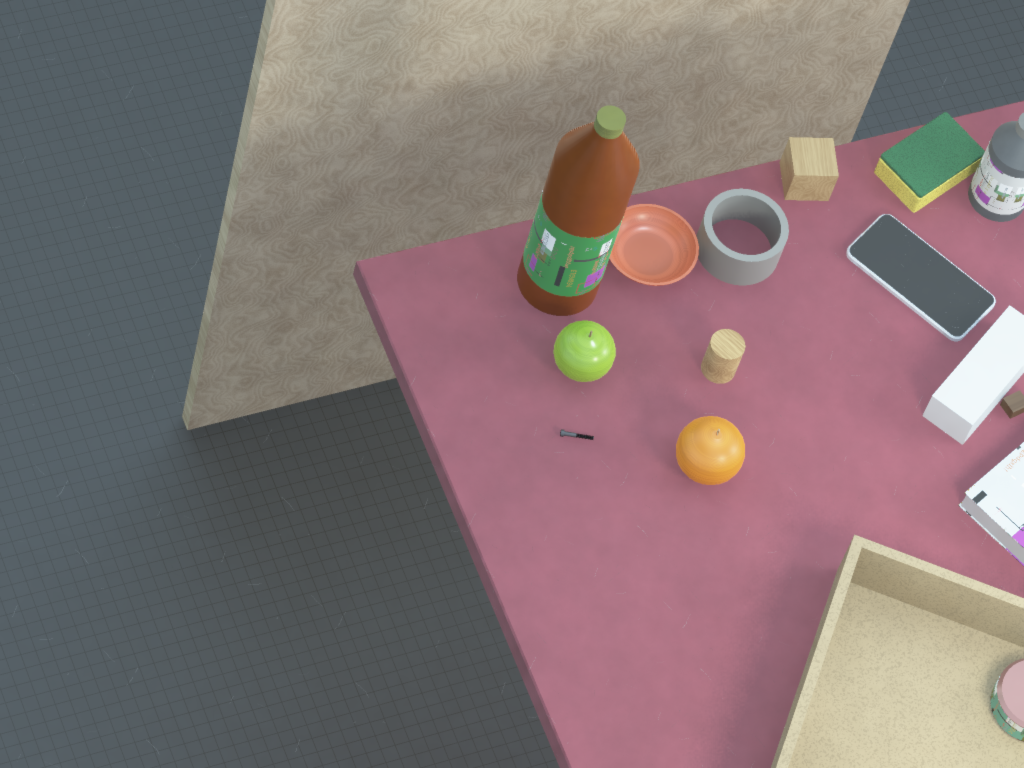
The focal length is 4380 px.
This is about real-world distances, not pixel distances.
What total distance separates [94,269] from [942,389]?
1.339 meters

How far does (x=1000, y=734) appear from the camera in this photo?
4467mm

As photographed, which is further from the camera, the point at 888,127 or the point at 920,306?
the point at 888,127

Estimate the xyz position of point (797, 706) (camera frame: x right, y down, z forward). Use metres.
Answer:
(0.285, 0.321, 4.362)

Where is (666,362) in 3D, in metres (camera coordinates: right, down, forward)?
(0.164, -0.023, 4.634)

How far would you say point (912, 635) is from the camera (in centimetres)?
451.0

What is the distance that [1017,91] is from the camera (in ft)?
19.383

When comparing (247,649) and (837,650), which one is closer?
(837,650)

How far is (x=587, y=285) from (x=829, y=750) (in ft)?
1.838

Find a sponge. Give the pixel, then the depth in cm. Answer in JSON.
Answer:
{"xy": [929, 162], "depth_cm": 478.0}

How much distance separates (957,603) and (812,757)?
9.07 inches

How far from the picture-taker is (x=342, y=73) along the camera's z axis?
4.830m

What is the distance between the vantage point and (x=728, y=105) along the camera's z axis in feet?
17.137

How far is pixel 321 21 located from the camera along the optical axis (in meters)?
4.720

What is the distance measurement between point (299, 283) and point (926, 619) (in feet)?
3.385

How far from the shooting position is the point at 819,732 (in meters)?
4.434

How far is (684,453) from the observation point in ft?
14.845

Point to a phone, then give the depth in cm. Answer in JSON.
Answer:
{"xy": [921, 277], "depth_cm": 473.4}

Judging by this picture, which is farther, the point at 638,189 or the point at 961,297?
the point at 638,189
